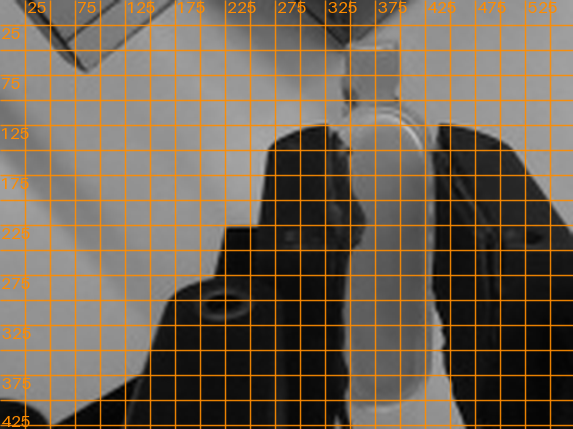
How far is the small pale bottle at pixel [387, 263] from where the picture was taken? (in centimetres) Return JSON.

{"result_cm": 10.0}

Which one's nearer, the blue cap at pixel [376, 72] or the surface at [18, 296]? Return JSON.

{"result": "blue cap at pixel [376, 72]"}

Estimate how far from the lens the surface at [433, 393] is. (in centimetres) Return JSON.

{"result_cm": 17.1}

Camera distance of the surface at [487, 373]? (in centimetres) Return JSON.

{"result_cm": 7.8}

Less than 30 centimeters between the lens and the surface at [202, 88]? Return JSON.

{"result": true}

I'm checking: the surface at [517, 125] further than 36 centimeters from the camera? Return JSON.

{"result": false}

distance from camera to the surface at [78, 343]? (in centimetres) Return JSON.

{"result_cm": 18.1}

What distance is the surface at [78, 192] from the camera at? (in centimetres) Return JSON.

{"result_cm": 19.1}

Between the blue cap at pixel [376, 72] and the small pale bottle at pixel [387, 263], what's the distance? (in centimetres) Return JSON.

{"result_cm": 2.7}

